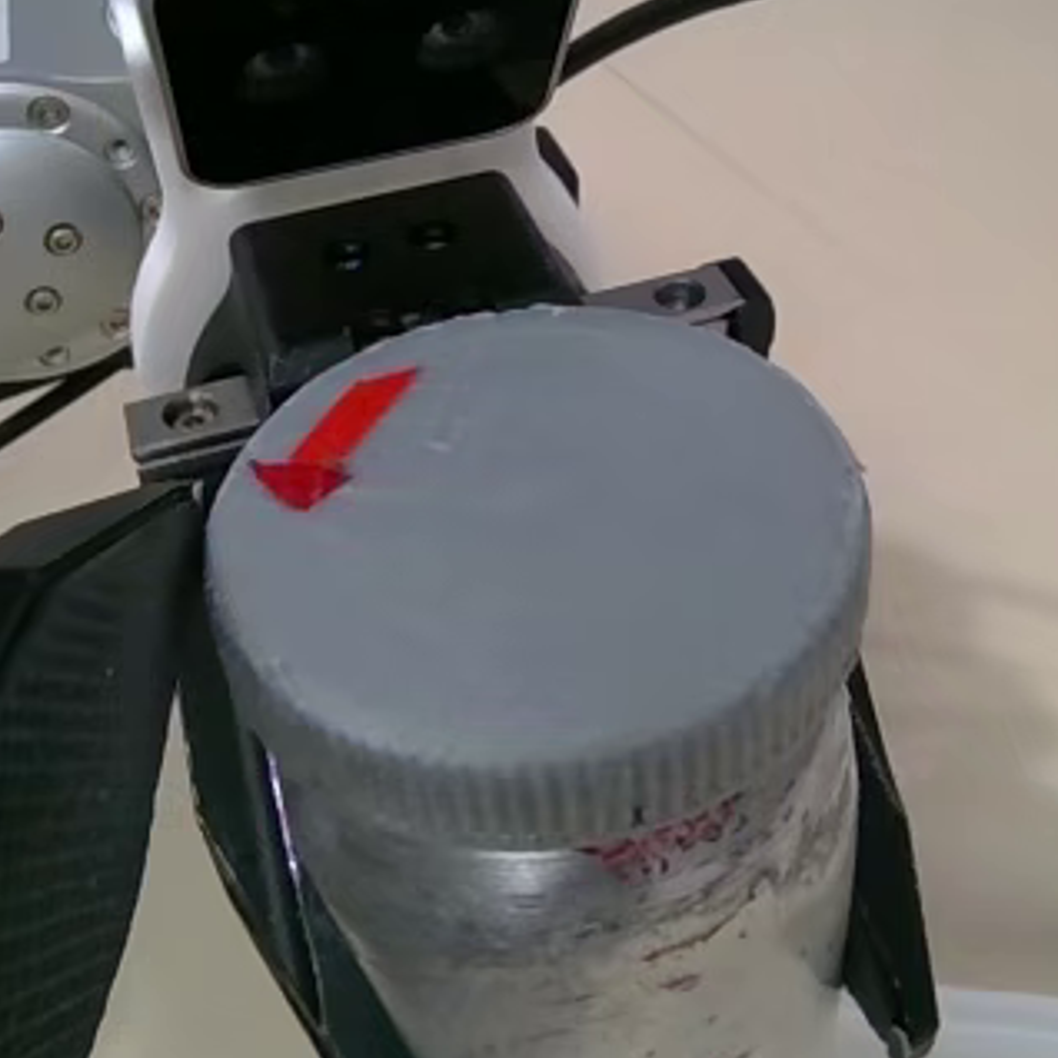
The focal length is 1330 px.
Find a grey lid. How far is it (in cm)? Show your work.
Position in the image: (563, 620)
Edge pixels: (211, 578), (866, 578)
Size in pixels = 866 - 211 = 655 px
Actual size ≈ 4.4 cm
Depth = focal length * actual size / size in pixels = 1330 * 4.4 / 655 = 8.9 cm
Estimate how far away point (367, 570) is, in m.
0.088
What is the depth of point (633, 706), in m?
0.078
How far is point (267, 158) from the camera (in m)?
0.144
